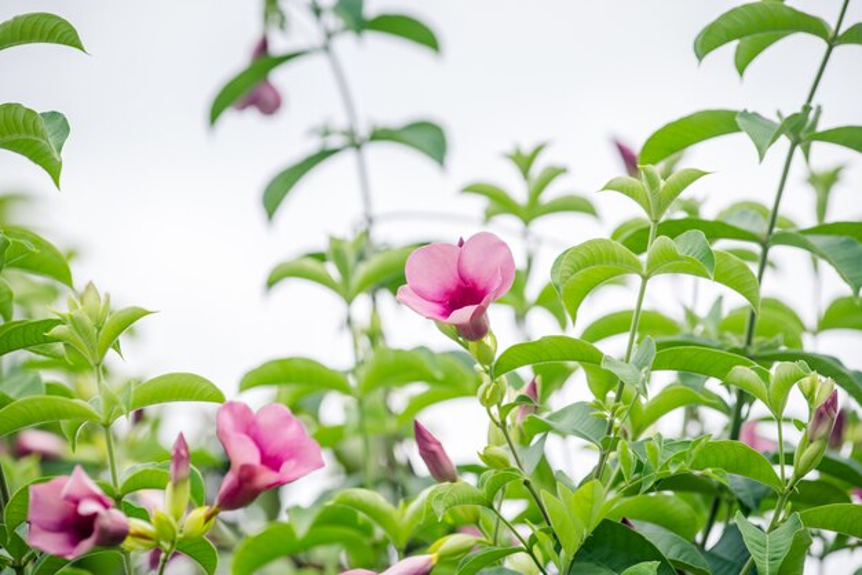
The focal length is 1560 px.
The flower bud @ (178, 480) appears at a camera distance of 79.7 cm.
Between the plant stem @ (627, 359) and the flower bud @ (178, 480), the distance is 25.9 cm.
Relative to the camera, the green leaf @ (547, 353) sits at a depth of 88.9 cm.
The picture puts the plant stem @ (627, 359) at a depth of 87.8 cm.
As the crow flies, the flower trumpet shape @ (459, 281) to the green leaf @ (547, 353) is 6.4 cm.
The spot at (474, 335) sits 86.2 cm from the camera.
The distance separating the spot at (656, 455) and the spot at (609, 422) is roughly 5.1 cm.
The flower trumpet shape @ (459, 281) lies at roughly 88.9 cm from the camera.
